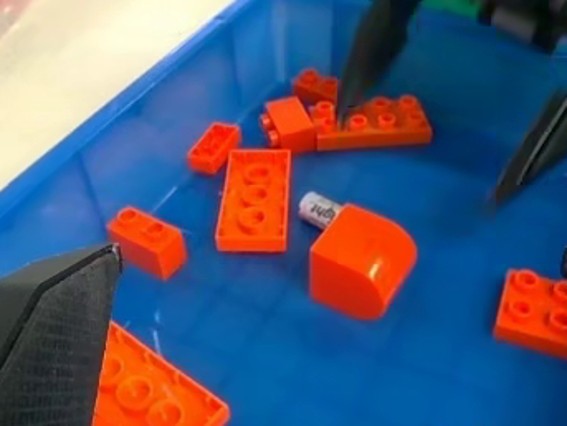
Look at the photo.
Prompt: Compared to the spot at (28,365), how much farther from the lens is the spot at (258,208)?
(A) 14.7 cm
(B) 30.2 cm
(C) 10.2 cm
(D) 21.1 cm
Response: (D) 21.1 cm

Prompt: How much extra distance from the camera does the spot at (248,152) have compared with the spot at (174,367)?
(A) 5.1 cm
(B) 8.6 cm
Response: (B) 8.6 cm

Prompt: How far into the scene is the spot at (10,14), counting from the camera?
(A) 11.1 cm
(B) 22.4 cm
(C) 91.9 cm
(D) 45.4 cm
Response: (D) 45.4 cm

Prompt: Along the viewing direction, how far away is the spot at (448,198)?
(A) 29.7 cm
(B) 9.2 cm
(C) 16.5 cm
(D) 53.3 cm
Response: (A) 29.7 cm

